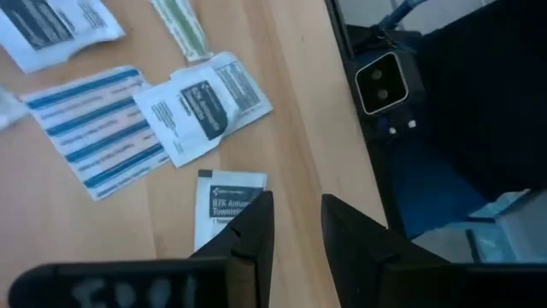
1. Sweeping upward from the bottom border of the picture, would the thin white packet at (x=49, y=26) be reached before the blue-striped strip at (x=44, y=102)?
No
2. To keep a napkin apart from the blue-striped strip, which side of the photo, right or left, should it be placed on?
Right
3. Which half of the photo, right or left, would you crop off to get rid of the blue-striped strip?
Left
4. If the gripper must move toward the thin white packet at (x=49, y=26), should it shift left or right in the camera image?
Left
5. Rejecting the object shown higher in the frame, which of the blue-striped strip or the thin white packet at (x=49, y=26) would be chosen?
The blue-striped strip
